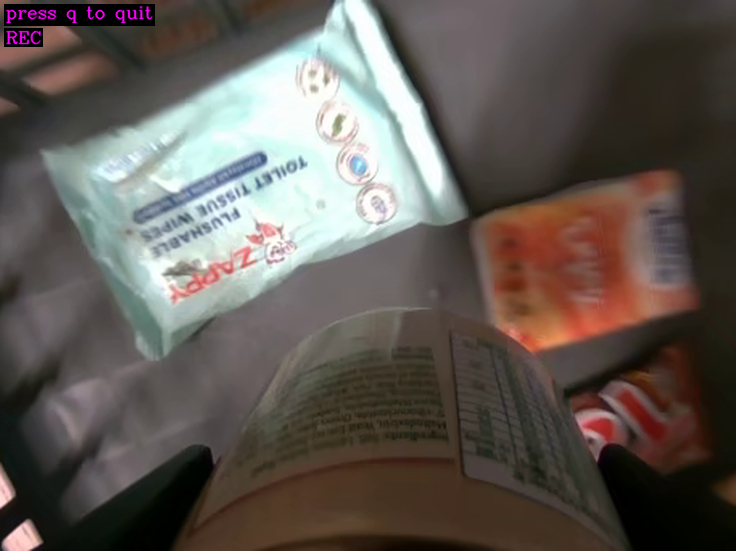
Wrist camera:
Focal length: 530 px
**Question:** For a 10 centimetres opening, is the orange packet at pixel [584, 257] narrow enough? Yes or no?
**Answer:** Yes.

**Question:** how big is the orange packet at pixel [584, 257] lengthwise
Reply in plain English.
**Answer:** Roughly 7.8 centimetres at its longest.

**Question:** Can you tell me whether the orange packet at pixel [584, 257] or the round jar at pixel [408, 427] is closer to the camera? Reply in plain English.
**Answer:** Should be the round jar.

